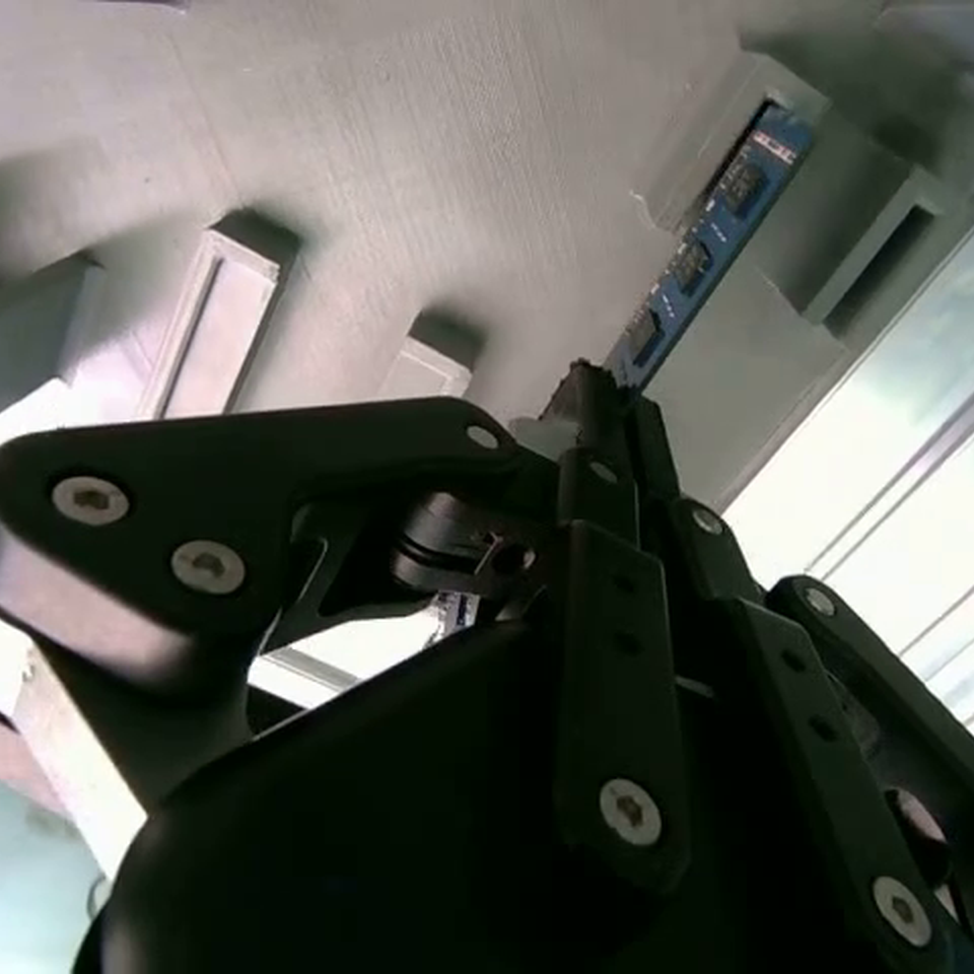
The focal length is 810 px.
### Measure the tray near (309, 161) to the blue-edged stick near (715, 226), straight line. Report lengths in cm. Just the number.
8.8

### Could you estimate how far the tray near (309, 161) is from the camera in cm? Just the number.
17.2

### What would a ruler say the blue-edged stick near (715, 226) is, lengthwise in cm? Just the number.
5.7

